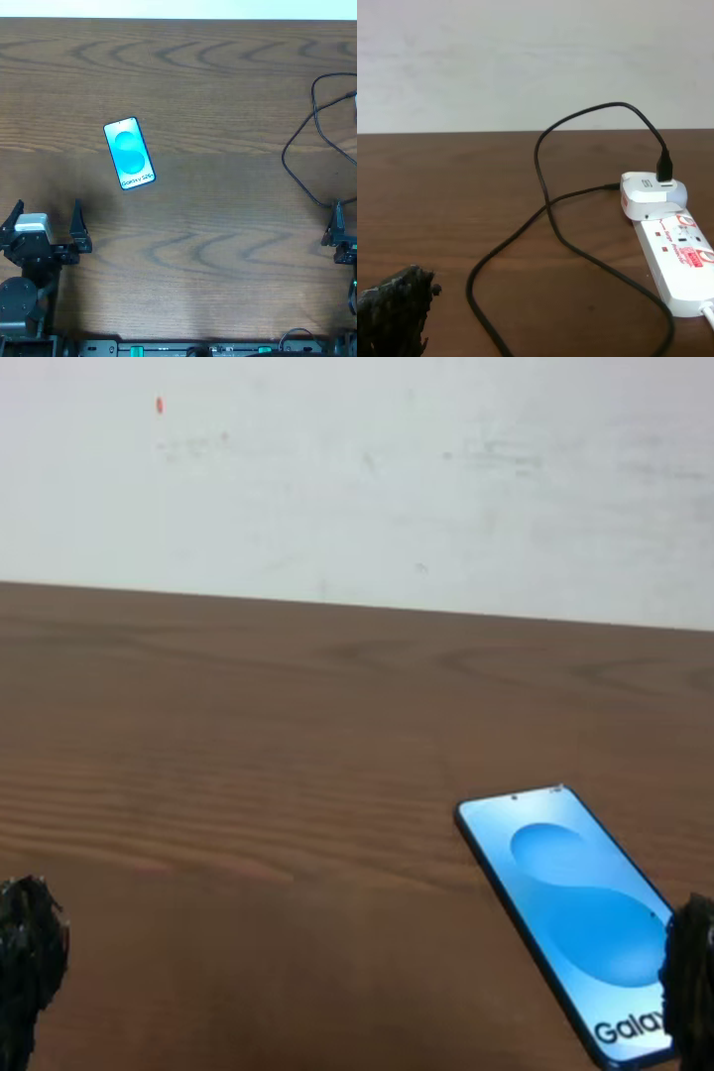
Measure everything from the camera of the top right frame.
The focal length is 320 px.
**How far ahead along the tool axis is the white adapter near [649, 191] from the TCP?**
About 23.3 cm

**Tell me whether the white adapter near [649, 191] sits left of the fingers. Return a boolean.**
False

